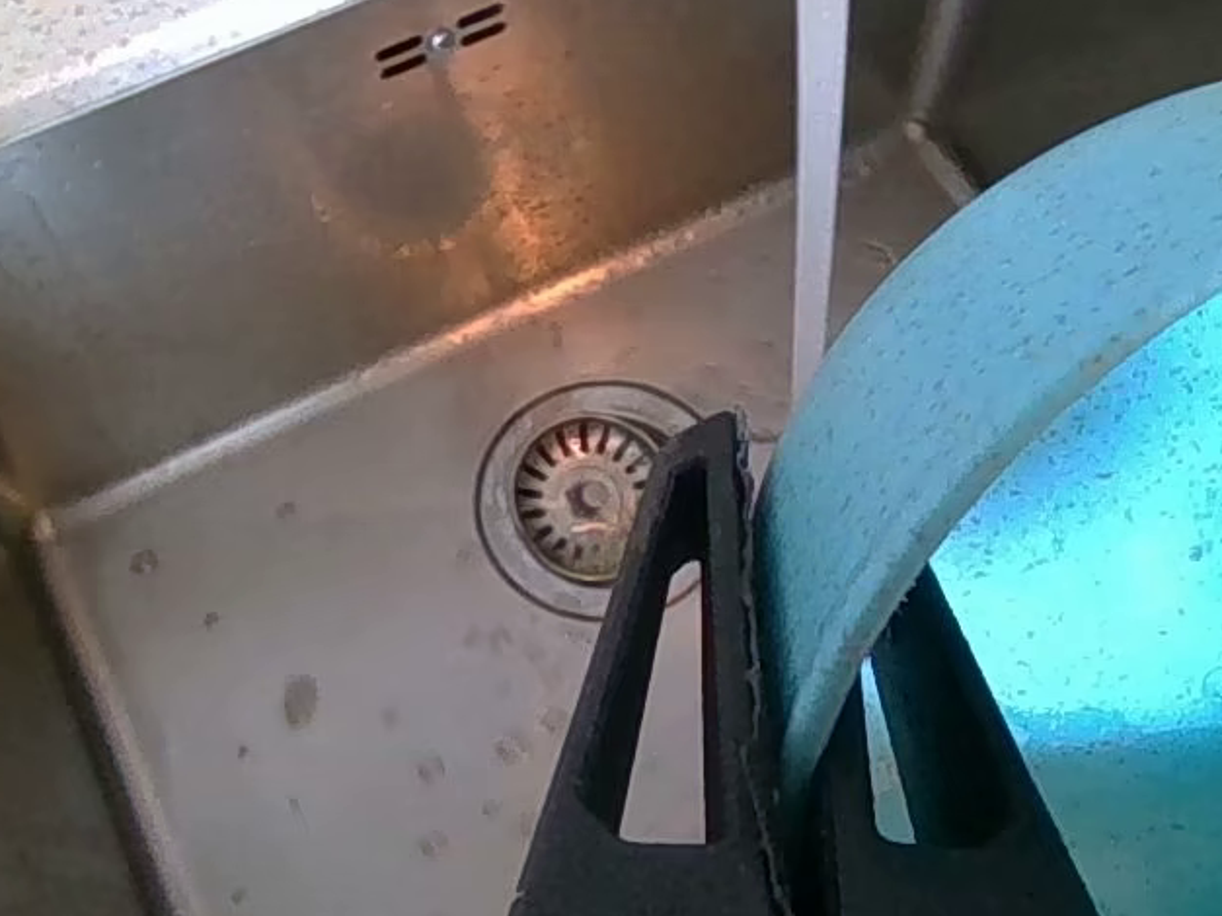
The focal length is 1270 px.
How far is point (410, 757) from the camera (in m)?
0.528
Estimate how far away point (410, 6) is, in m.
0.432
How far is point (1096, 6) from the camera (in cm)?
49.2
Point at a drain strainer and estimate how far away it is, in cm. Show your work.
Position in the image: (579, 441)
Endpoints: (519, 587), (615, 383)
Size in pixels = √((615 - 519)² + (587 - 383)²) = 225 px
Actual size ≈ 10.7 cm
Depth = focal length × actual size / size in pixels = 1270 × 10.7 / 225 = 60.4 cm
